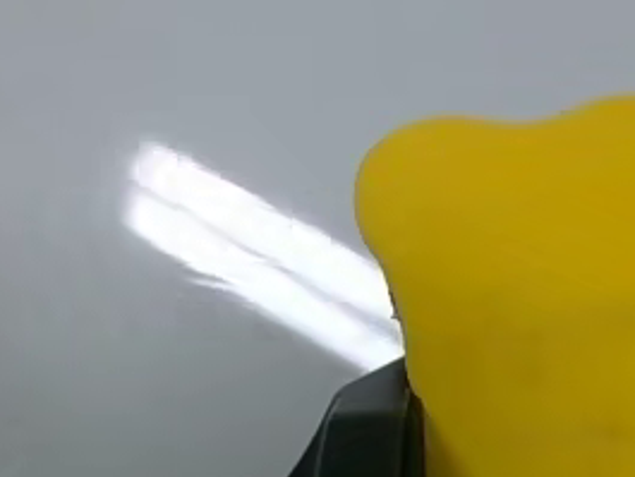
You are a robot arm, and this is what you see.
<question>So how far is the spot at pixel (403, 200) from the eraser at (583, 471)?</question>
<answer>0.032 metres.</answer>
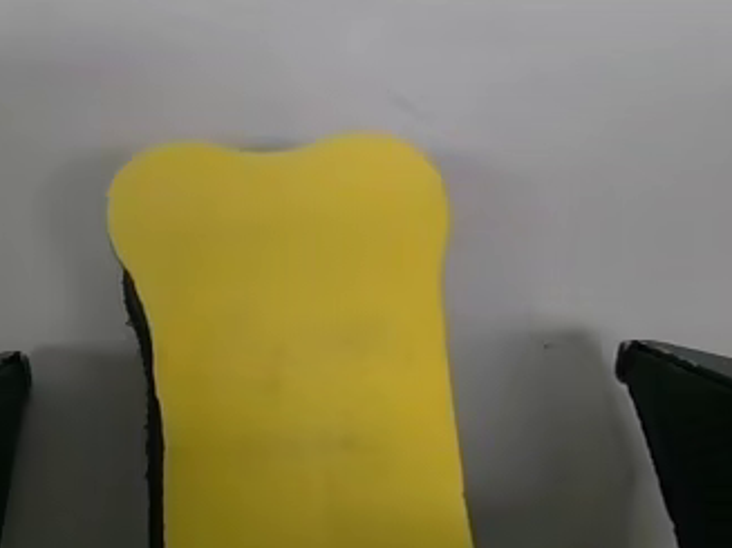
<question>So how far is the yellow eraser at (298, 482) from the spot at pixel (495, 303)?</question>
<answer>0.039 metres.</answer>
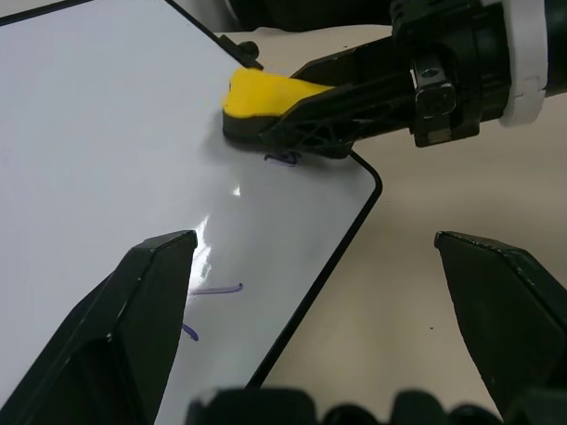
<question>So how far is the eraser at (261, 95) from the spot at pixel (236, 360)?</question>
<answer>0.120 metres.</answer>
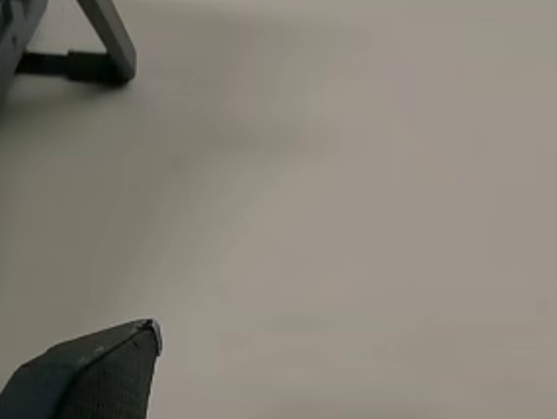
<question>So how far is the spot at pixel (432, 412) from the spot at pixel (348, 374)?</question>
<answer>0.022 metres.</answer>
